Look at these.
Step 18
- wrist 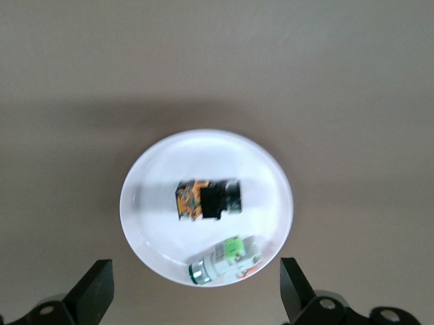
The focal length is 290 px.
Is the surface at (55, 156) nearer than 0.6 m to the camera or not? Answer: Yes.
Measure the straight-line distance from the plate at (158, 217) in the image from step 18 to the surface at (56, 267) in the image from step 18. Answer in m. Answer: ~0.146 m.
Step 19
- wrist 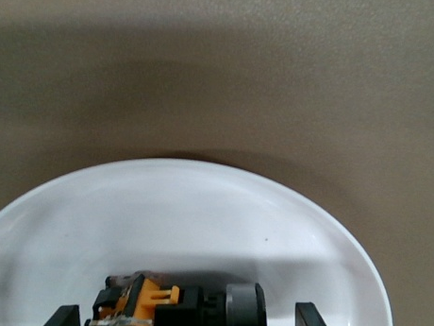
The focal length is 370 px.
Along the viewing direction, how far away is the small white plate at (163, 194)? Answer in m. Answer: ~0.139 m.
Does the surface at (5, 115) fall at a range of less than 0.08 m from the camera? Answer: No.
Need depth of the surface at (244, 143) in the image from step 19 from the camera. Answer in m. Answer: ~0.140 m.
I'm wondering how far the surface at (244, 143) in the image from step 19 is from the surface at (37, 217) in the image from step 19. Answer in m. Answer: ~0.084 m.
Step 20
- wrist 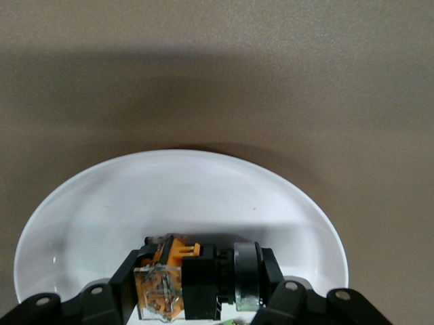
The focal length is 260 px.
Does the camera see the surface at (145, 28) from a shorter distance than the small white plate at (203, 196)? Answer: Yes.
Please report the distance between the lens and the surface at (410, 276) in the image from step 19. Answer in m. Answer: ~0.163 m.
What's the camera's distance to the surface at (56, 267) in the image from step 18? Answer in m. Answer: ~0.342 m.
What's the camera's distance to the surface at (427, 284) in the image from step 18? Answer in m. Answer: ~0.356 m.
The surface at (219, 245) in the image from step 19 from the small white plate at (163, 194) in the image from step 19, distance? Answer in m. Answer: ~0.032 m.
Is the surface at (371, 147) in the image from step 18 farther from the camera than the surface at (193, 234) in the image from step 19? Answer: Yes.
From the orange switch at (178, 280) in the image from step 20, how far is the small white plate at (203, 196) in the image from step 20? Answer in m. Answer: ~0.043 m.
